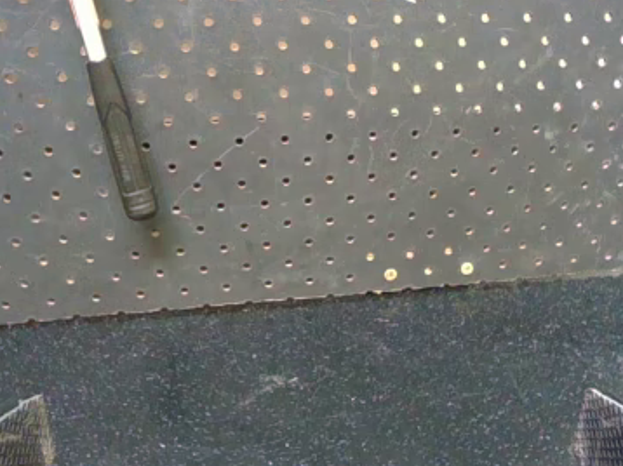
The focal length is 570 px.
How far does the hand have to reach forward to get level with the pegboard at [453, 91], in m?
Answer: Roughly 0.252 m.
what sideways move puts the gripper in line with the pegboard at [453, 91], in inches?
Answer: Right 3.0 in.
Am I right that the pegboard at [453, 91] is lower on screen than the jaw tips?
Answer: No.
